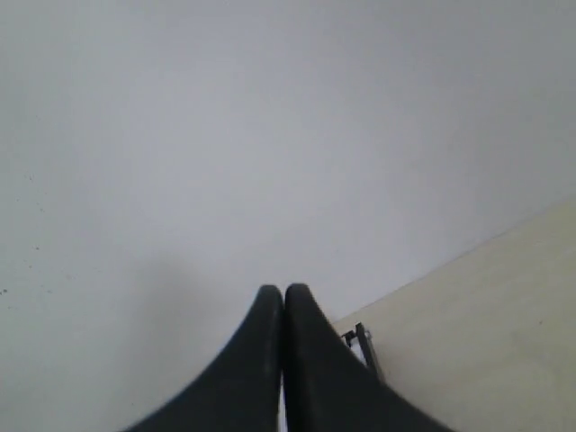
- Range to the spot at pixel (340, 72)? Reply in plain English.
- Roughly 63.0cm from the viewpoint.
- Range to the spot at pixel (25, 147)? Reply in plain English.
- Roughly 67.2cm from the viewpoint.
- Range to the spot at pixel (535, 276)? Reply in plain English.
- Roughly 54.2cm from the viewpoint.
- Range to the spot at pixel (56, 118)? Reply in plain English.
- Roughly 65.8cm from the viewpoint.
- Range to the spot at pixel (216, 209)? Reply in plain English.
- Roughly 68.5cm from the viewpoint.
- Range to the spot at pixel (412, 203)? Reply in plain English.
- Roughly 67.2cm from the viewpoint.
